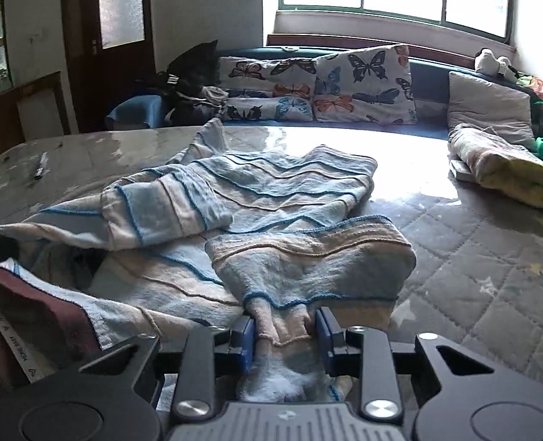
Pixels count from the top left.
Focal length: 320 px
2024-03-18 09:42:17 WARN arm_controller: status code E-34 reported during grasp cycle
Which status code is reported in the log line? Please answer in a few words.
E-34

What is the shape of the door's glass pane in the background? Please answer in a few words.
Roughly rectangular

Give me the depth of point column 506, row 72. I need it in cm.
Roughly 156.2 centimeters

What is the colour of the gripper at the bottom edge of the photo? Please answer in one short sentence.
The gripper is black.

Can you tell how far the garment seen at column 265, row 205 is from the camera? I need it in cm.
Roughly 29.6 centimeters

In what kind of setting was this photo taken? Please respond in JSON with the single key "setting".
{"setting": "indoor room"}

